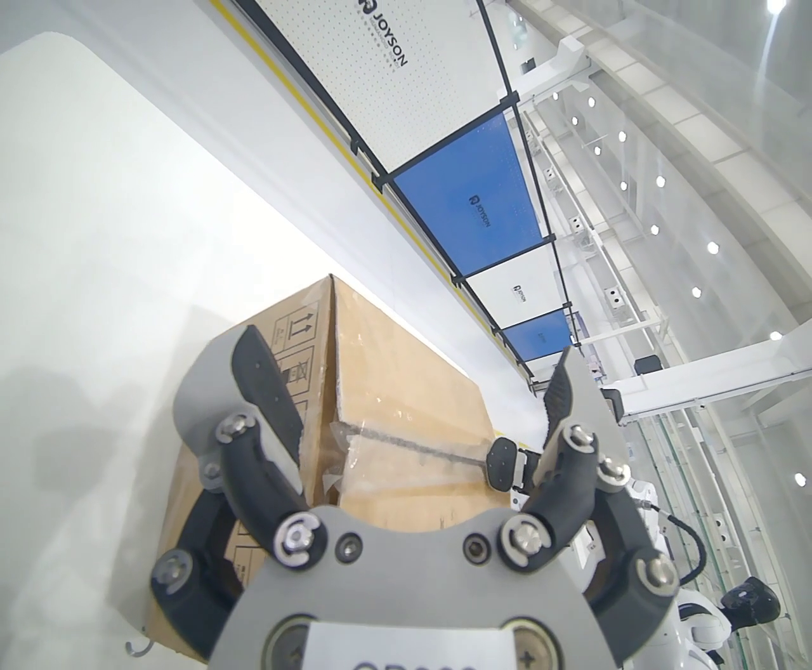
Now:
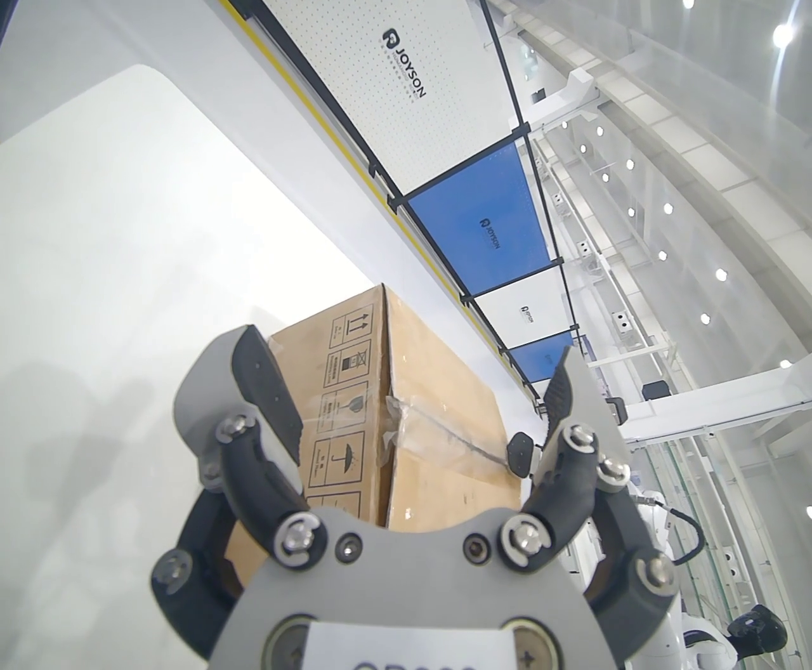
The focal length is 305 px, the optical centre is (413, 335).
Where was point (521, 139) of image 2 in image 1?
[511, 111]
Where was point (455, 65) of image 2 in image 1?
[437, 30]
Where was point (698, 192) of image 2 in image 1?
[691, 164]
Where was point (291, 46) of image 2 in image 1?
[260, 14]
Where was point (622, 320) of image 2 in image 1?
[614, 295]
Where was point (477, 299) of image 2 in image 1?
[469, 280]
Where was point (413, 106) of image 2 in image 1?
[395, 75]
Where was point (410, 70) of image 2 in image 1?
[389, 36]
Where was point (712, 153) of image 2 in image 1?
[704, 123]
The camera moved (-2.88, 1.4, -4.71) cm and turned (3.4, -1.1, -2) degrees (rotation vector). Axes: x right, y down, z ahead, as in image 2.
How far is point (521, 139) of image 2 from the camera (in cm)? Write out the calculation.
In image 1: (511, 111)
Lens distortion: too large to triangulate
Estimated depth ≈ 216.0 cm
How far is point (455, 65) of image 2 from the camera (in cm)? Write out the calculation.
In image 1: (437, 30)
Lens distortion: too large to triangulate
Estimated depth ≈ 177.2 cm
